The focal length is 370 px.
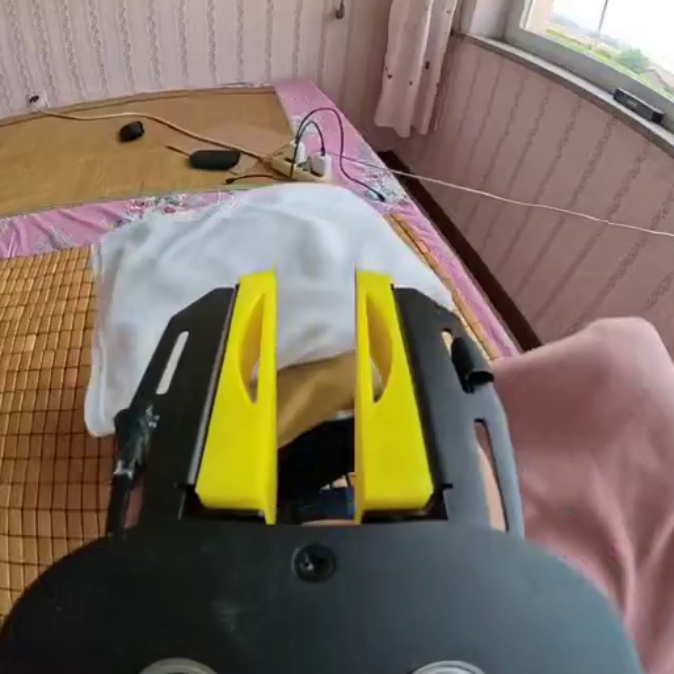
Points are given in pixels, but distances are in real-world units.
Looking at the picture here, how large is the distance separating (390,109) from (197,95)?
968mm

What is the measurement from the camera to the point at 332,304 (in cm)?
29.1

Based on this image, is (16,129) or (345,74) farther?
(345,74)

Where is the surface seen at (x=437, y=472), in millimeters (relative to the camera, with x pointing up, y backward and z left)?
(-26, -67, -19)

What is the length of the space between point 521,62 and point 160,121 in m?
1.432

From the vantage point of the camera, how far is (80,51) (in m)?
1.123

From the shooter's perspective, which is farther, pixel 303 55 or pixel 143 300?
pixel 303 55

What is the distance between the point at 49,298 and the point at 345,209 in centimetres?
77.3

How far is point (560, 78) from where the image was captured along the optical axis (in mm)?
879

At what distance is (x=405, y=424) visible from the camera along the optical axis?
0.075 metres

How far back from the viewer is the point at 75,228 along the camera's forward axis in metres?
0.834

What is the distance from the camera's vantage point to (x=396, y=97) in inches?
61.43

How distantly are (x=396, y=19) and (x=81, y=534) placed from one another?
2.069 meters

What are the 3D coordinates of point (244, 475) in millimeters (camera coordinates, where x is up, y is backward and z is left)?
(-26, -66, 17)

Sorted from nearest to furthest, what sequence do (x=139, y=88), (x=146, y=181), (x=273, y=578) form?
1. (x=273, y=578)
2. (x=146, y=181)
3. (x=139, y=88)

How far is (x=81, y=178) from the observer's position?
0.957 m

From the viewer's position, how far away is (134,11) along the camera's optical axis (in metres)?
1.075

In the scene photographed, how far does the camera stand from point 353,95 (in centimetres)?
176.6

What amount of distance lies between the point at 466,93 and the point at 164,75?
4.796 feet

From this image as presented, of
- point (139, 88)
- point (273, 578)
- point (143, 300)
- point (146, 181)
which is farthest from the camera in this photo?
point (139, 88)

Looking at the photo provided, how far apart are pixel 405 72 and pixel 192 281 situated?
1706 mm

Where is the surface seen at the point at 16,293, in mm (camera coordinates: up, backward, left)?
(75, -687, 777)

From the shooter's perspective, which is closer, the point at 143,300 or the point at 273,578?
the point at 273,578
